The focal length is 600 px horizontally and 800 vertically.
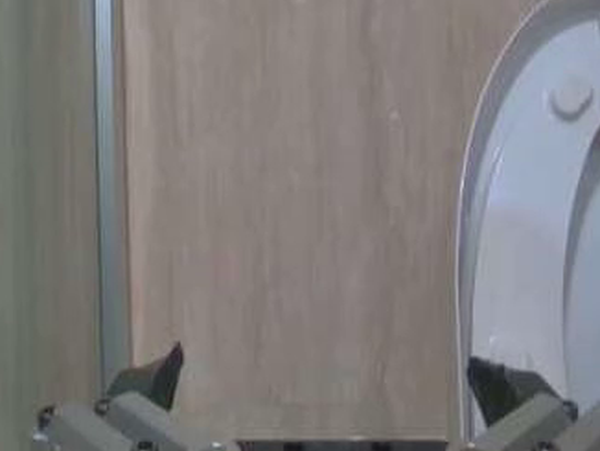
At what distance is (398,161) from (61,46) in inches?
18.21

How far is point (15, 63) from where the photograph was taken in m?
0.645

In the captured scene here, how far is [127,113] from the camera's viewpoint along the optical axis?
33.91 inches

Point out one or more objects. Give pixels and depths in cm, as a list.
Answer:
- lid [538, 214]: 54.3 cm

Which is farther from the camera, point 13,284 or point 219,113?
point 219,113

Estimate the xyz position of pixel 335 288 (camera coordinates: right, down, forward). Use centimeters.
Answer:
(4.8, 6.6, 85.9)

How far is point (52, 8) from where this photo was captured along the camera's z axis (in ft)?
2.394

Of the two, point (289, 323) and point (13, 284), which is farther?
point (289, 323)

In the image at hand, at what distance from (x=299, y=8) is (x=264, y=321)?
0.339 meters

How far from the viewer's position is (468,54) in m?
0.838

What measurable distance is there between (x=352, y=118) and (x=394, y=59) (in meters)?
0.087

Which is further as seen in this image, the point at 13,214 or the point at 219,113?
the point at 219,113

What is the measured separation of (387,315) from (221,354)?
0.789 ft

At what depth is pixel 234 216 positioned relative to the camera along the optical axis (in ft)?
2.829

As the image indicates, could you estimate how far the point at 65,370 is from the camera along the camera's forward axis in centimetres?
76.1

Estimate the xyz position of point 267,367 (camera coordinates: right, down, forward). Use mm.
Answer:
(-49, 151, 864)

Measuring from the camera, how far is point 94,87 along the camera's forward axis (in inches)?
32.19

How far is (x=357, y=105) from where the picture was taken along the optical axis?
847 millimetres
